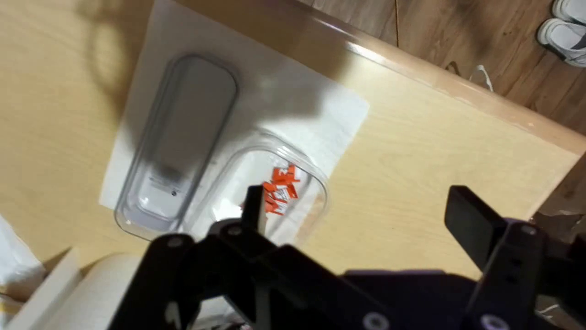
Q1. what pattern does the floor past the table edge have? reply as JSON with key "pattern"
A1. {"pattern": "wood grain planks"}

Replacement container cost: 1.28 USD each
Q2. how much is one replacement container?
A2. One replacement container costs 1.28 USD.

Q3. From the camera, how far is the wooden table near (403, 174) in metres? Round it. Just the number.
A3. 0.46

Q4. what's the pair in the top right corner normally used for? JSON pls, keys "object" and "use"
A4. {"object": "shoes", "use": "worn on the feet for walking"}

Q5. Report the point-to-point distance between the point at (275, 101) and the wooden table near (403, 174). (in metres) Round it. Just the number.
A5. 0.20

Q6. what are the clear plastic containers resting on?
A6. They're on a white sheet laid over a light wood tabletop.

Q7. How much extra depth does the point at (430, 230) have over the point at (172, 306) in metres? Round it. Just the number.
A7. 0.42

